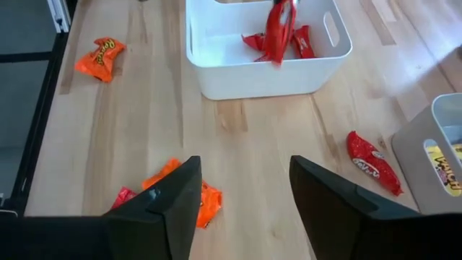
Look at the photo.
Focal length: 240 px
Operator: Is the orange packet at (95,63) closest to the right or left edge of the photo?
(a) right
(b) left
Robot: (b)
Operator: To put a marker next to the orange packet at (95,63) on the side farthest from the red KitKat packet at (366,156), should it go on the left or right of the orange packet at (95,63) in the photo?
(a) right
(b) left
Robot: (b)
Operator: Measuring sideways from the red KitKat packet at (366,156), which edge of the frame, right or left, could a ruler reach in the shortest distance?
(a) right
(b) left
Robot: (a)
